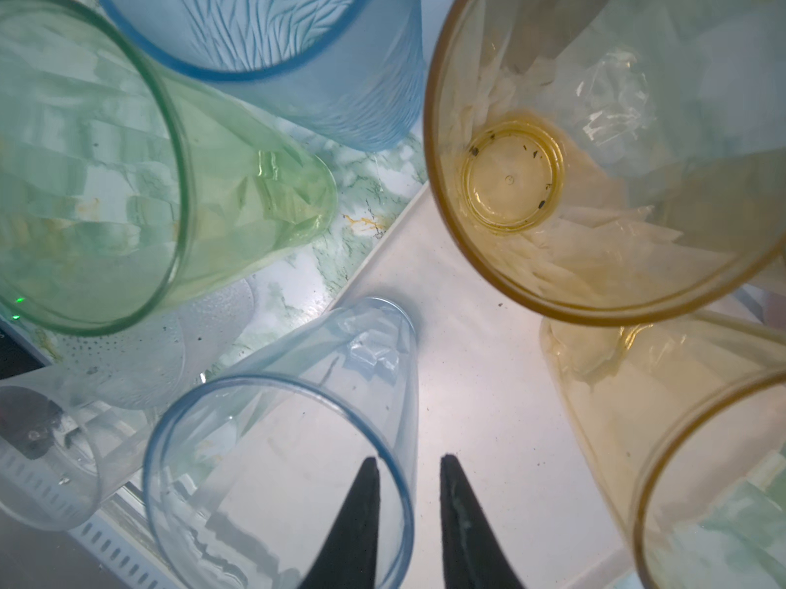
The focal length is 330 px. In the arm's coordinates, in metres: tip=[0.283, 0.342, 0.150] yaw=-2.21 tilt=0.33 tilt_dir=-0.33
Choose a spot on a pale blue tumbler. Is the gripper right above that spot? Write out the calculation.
Pale blue tumbler: at (324, 62)
Where the gripper would land: (404, 472)
Offset right in the image: about -0.019 m
Offset up in the image: about 0.101 m
Image right, in the arm's axes = (cos(yaw), sin(yaw)) = (cos(-2.21), sin(-2.21)) = (-0.597, -0.803)
Image up, in the arm's axes = (-sin(yaw), cos(yaw)) = (0.803, -0.597)
Move = offset right * image right + offset up * image up = -0.019 * (-0.597, -0.803) + 0.101 * (0.803, -0.597) = (0.092, -0.045) m
Goal = tip + move = (0.283, 0.342) + (0.092, -0.045) = (0.375, 0.297) m
Distance to move = sqrt(0.092^2 + (-0.045)^2) = 0.102 m
Lined up (within 0.02 m)? 0.102 >= 0.02, so no
